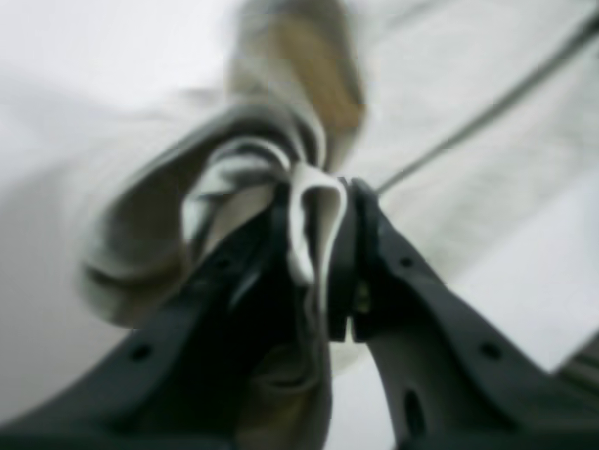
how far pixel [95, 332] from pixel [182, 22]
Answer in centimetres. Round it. about 17 centimetres
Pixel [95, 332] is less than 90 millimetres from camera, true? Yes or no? no
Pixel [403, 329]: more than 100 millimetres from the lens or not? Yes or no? no
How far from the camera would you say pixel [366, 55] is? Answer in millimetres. about 206 millimetres
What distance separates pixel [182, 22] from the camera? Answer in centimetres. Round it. about 21 centimetres
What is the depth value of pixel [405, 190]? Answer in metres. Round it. about 0.21 metres
